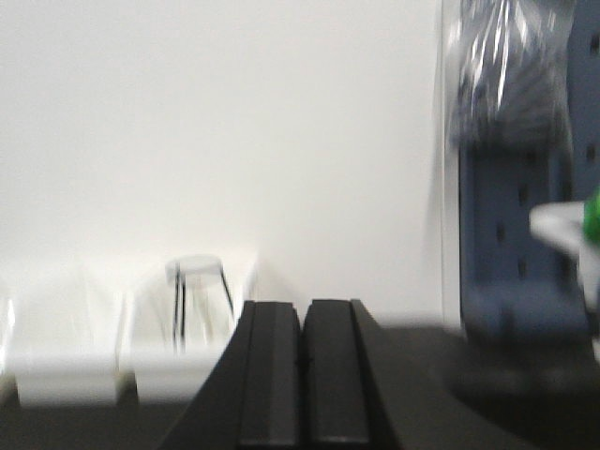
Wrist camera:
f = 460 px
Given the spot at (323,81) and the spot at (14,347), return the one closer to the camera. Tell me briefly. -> Should be the spot at (14,347).
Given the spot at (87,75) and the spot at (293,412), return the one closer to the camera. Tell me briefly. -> Should be the spot at (293,412).
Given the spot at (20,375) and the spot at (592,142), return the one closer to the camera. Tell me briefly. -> Should be the spot at (20,375).
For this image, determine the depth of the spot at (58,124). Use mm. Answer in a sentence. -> I'd estimate 774 millimetres.
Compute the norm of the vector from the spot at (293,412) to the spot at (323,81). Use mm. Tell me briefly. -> Somewhere around 725 millimetres.
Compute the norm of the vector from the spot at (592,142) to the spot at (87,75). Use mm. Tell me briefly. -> Looks like 807 millimetres.
